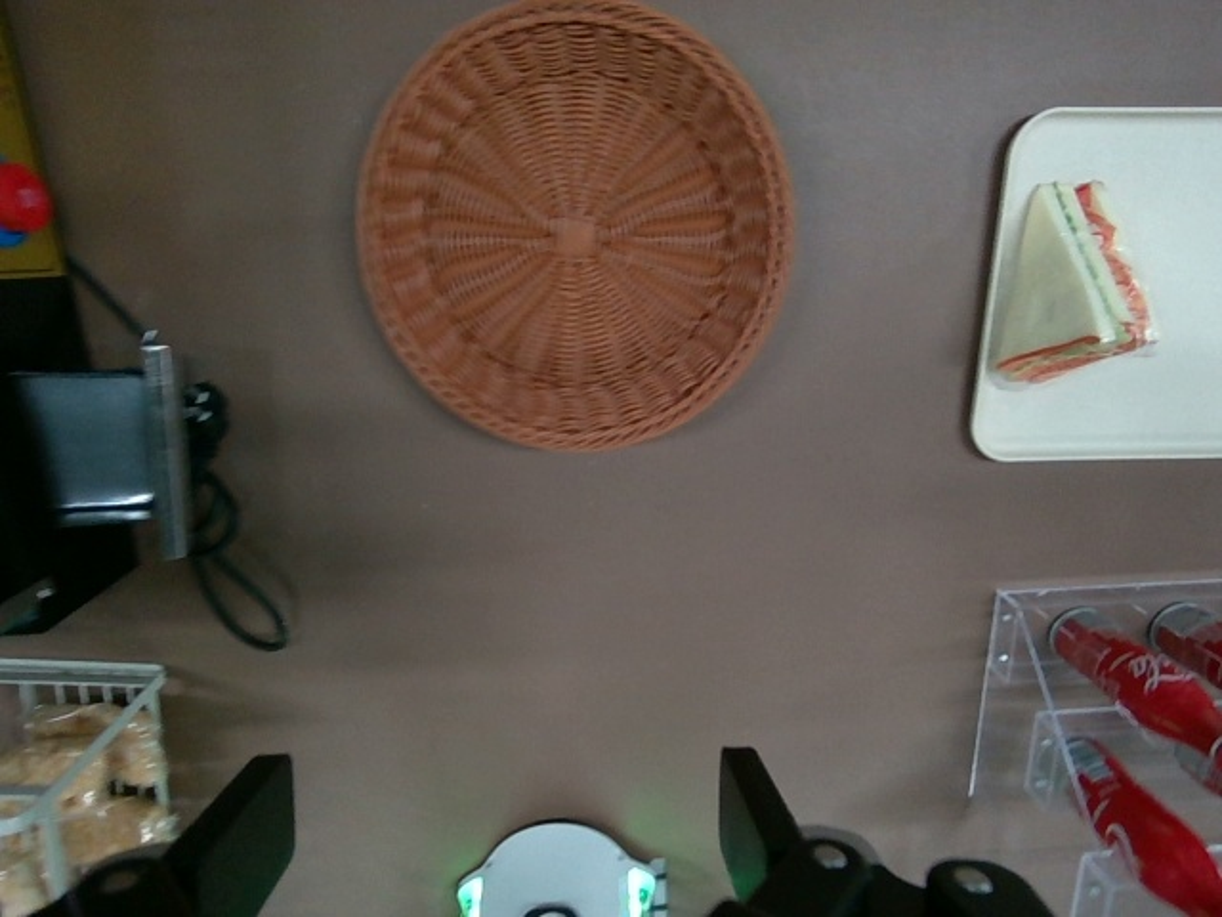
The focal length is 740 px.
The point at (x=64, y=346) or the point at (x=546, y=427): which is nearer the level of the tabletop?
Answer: The point at (x=64, y=346).
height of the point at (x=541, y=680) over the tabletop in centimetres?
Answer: 0.0 centimetres.
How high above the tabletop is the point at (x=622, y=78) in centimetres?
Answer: 1.9 centimetres.
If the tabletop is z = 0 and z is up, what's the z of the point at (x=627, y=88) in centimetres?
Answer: 1.7 centimetres.
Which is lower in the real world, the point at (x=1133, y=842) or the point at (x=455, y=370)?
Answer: The point at (x=455, y=370).
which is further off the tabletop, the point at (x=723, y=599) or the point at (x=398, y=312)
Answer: The point at (x=398, y=312).
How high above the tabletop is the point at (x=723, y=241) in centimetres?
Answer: 1.8 centimetres.
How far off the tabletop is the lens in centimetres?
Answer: 57.7 centimetres.
